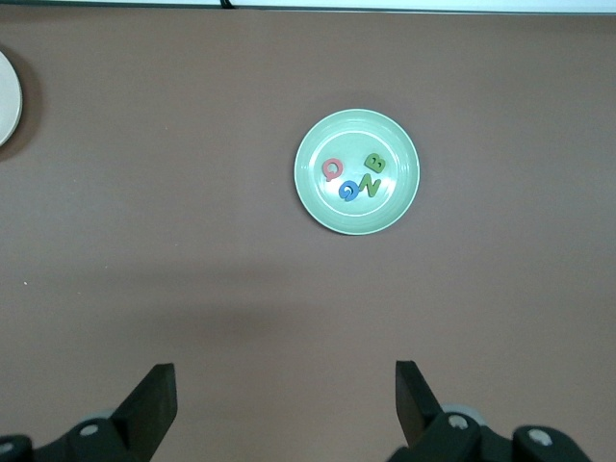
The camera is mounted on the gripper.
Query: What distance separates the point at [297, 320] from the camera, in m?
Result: 0.610
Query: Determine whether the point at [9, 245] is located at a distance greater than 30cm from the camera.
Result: yep
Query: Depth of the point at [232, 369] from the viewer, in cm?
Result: 60.9
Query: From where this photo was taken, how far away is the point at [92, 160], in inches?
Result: 23.6
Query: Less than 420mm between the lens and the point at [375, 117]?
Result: nope
